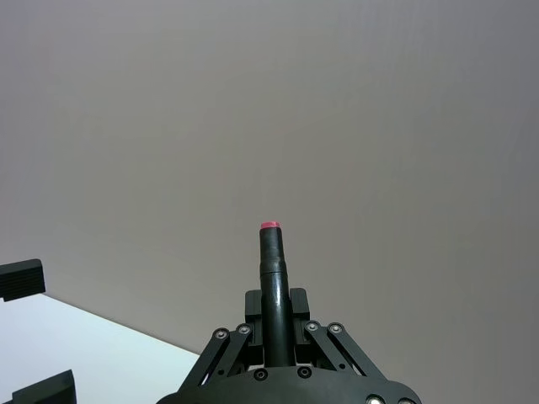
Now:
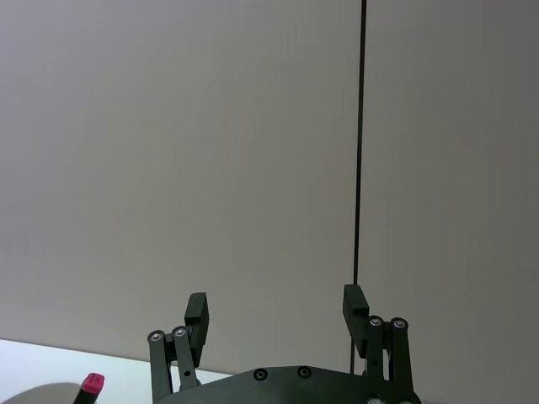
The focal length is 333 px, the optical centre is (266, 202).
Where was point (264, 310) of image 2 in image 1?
[481, 354]
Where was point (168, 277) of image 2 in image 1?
[347, 284]
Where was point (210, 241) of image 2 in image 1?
[429, 247]
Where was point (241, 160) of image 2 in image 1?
[519, 143]
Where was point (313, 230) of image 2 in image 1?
out of view
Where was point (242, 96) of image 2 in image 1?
out of view
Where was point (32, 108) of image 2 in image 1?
[225, 45]
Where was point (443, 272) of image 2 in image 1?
out of view
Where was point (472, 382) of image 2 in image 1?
out of view
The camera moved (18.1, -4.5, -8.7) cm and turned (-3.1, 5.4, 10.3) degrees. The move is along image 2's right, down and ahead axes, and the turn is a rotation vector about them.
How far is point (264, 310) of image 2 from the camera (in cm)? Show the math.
Same point in image 1: (481, 354)
Lens distortion: small
With the camera's turn undone = (481, 354) rotated by (3.1, -5.4, -10.3) degrees = (455, 290)
Shift in x = 455 - 264 = 191 px
Pixels from centre = 455 - 266 = 189 px
Depth = (focal length * move right - pixels from centre * move ahead) / shift = (333 * 18.1 - 189 * (-8.7)) / 191 = (6027.3 - (-1644.3)) / 191 = 7671.6 / 191 = 40.2 cm
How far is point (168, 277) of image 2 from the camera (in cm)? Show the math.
Same point in image 1: (347, 284)
Lens distortion: small
With the camera's turn undone = (347, 284) rotated by (3.1, -5.4, -10.3) degrees = (325, 251)
Shift in x = 325 - 168 = 157 px
Pixels from centre = 325 - 266 = 59 px
Depth = (focal length * move right - pixels from centre * move ahead) / shift = (333 * 18.1 - 59 * (-8.7)) / 157 = (6027.3 - (-513.3)) / 157 = 6540.6 / 157 = 41.7 cm
